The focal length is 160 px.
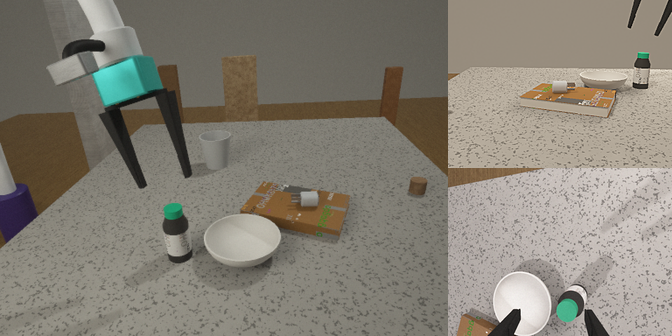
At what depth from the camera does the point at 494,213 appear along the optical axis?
37.1 centimetres

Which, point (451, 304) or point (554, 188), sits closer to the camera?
point (554, 188)

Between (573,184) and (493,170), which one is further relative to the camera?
(493,170)

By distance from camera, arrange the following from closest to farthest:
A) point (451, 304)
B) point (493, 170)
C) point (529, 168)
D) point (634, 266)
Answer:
point (634, 266), point (451, 304), point (529, 168), point (493, 170)

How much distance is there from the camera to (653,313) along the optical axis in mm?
282

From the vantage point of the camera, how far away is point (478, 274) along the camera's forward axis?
383 mm

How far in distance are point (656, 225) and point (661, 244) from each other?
0.035 metres

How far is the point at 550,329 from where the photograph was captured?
0.333 m

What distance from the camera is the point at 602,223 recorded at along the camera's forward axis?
30.6cm

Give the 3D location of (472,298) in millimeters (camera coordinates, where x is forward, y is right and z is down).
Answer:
(387, -217, 115)

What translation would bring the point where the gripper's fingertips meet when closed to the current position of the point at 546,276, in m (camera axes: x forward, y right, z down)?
(0.164, -0.022, -0.016)

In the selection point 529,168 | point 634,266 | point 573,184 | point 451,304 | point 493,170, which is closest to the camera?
point 634,266

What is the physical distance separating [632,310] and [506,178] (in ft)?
1.275

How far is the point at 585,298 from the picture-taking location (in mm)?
275

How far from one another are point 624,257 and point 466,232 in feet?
1.228

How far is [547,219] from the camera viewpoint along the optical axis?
336 millimetres

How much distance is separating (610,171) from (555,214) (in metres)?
0.134

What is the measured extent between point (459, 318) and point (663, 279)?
0.469 m

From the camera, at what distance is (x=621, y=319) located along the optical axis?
29.6cm

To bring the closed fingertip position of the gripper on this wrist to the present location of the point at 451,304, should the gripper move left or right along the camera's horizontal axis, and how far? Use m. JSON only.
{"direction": "left", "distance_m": 0.272}

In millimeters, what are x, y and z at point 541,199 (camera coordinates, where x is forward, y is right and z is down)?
(340, -40, -114)

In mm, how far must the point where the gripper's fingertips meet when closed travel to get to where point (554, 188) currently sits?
260

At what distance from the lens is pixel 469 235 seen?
390mm

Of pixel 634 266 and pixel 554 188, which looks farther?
pixel 554 188

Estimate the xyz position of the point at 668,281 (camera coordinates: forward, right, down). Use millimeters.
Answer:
(276, 192, 52)

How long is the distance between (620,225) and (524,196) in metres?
0.216
